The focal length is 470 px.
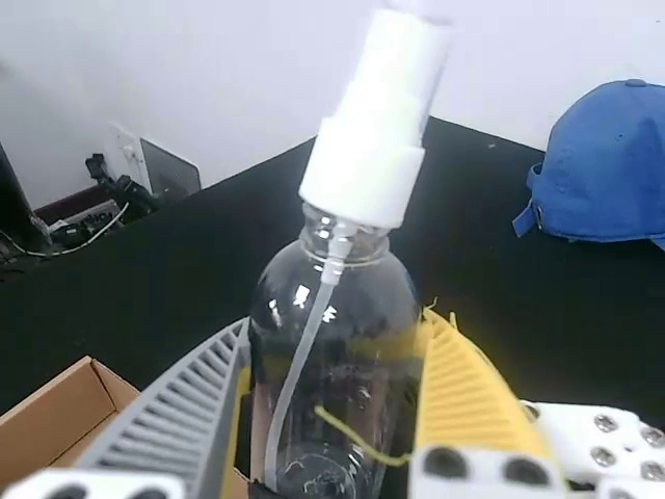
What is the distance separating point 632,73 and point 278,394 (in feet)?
1.67

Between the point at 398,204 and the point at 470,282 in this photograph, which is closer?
the point at 398,204

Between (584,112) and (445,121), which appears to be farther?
(445,121)

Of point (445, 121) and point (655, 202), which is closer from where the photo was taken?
point (655, 202)

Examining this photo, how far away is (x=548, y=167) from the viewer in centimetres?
42.3

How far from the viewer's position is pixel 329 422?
0.12 meters

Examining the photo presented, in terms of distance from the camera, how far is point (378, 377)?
0.381 feet

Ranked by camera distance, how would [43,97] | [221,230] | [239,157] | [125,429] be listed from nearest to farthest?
[125,429] → [221,230] → [239,157] → [43,97]

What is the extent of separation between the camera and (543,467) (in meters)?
0.07

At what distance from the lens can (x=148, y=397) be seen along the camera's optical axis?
3.74 inches

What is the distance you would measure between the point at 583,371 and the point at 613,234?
0.14m

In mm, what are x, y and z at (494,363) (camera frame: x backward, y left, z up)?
(-339, -124, -85)

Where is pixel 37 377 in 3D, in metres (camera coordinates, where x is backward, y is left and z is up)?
(-0.345, 0.206, -0.097)

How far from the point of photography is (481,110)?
59.2 cm

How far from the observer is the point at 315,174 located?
0.11m

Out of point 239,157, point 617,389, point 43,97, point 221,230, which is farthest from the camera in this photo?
point 43,97

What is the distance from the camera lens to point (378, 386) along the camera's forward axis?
4.62 inches

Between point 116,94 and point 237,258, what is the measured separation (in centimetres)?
104.5

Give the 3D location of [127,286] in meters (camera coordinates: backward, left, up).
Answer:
(-0.418, 0.170, -0.037)

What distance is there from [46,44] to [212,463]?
161.0cm

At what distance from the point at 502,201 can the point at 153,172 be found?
3.626 ft

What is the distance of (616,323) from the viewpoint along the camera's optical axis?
0.36 metres

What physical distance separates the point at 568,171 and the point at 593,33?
0.17 metres
